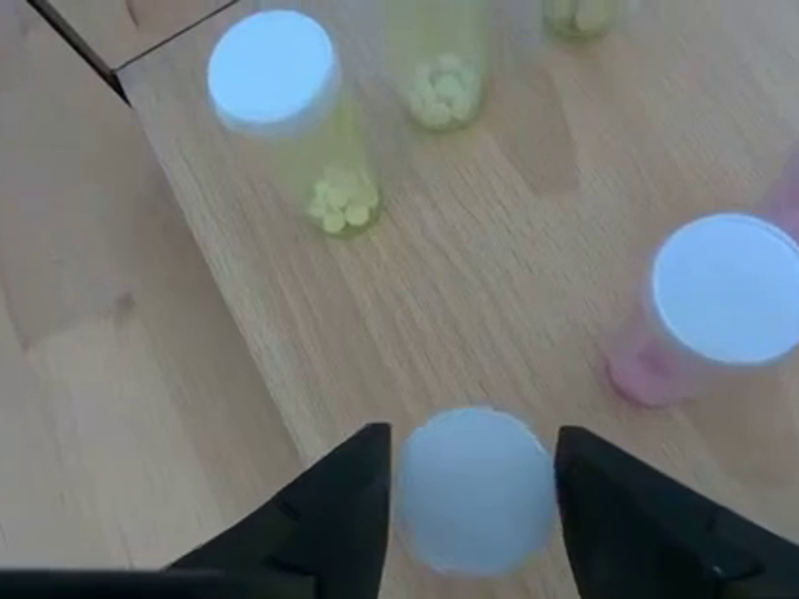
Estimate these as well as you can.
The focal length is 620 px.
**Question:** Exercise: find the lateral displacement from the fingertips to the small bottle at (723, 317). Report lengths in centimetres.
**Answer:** 3.9 centimetres right

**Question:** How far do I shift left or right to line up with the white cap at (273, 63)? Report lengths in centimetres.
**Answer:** 4.0 centimetres left

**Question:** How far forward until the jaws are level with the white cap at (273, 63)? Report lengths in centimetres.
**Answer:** around 4.0 centimetres

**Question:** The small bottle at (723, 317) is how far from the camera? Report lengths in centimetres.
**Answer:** around 10.0 centimetres

